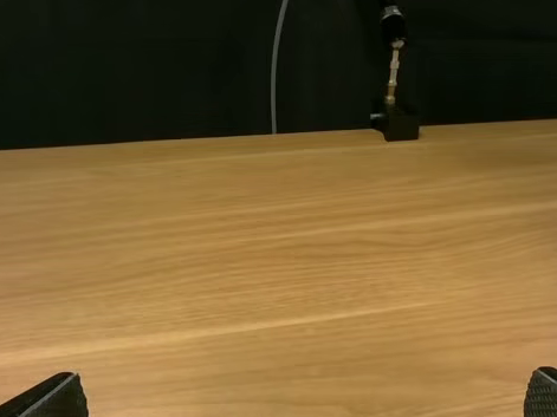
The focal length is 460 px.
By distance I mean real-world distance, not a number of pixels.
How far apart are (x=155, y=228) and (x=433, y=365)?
10.23 inches

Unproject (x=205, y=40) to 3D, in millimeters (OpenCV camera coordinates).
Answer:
(-96, -221, 626)

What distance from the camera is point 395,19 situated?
0.586 m

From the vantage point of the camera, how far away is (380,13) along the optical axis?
1.986 feet

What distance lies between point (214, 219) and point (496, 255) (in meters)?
0.248

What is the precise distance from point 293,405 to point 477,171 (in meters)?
0.376

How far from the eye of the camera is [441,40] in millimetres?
694

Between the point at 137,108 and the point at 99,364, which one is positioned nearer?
the point at 99,364

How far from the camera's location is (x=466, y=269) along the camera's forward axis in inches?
14.30

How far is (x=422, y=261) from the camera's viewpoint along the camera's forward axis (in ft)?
1.224

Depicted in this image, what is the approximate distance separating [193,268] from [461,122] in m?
0.573

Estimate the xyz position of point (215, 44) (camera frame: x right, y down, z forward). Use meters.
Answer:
(-0.083, -0.218, 0.630)

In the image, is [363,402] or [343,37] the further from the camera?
[343,37]

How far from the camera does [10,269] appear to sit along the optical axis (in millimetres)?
363

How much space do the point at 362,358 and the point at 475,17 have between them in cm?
60.2

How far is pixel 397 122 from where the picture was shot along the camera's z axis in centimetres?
59.0

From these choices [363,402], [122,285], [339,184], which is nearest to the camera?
[363,402]

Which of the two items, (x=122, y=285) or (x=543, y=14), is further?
(x=543, y=14)

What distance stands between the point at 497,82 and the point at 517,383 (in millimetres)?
600

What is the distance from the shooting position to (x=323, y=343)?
29.5 cm

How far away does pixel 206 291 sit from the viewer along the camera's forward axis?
1.120 ft

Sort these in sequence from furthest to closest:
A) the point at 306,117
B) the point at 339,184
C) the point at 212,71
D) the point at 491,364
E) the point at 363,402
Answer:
the point at 306,117 → the point at 212,71 → the point at 339,184 → the point at 491,364 → the point at 363,402

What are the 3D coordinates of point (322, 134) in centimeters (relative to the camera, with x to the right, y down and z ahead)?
(5.8, -9.8, 61.7)
